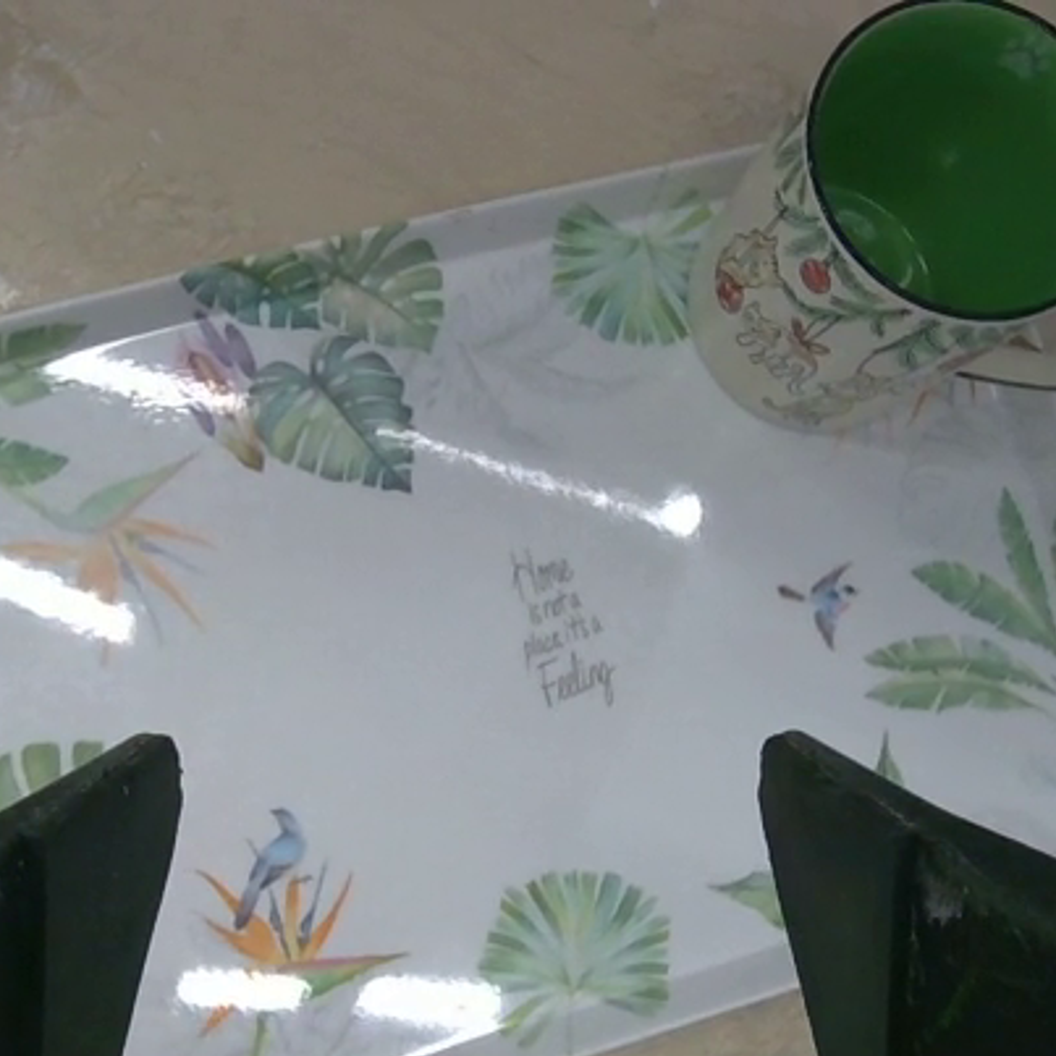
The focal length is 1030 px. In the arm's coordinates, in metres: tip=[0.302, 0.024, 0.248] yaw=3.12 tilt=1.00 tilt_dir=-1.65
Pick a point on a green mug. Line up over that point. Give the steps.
Green mug: at (944, 197)
Where the gripper would land: (417, 752)
Error right in the picture: about 0.186 m
Error up in the picture: about 0.196 m
Picture right, in the arm's axes = (cos(yaw), sin(yaw)) = (cos(3.12), sin(3.12)) = (-1.000, 0.022)
Picture up, in the arm's axes = (-sin(yaw), cos(yaw)) = (-0.022, -1.000)
Move = error right * picture right + error up * picture up = 0.186 * (-1.000, 0.022) + 0.196 * (-0.022, -1.000) = (-0.190, -0.192) m
Target = tip + move = (0.302, 0.024) + (-0.190, -0.192) = (0.112, -0.168) m
Distance to move = sqrt((-0.190)^2 + (-0.192)^2) = 0.270 m
Already lined up (within 0.02 m)? 0.270 >= 0.02, so no
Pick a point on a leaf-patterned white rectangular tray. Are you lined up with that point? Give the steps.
Leaf-patterned white rectangular tray: at (396, 512)
Where the gripper would land: (417, 752)
Error right in the picture: about -0.008 m
Error up in the picture: about 0.088 m
Picture right, in the arm's axes = (cos(yaw), sin(yaw)) = (cos(3.12), sin(3.12)) = (-1.000, 0.022)
Picture up, in the arm's axes = (-sin(yaw), cos(yaw)) = (-0.022, -1.000)
Move = error right * picture right + error up * picture up = -0.008 * (-1.000, 0.022) + 0.088 * (-0.022, -1.000) = (0.006, -0.088) m
Target = tip + move = (0.302, 0.024) + (0.006, -0.088) = (0.308, -0.064) m
Distance to move = sqrt(0.006^2 + (-0.088)^2) = 0.088 m
Lined up (within 0.02 m)? 0.088 >= 0.02, so no
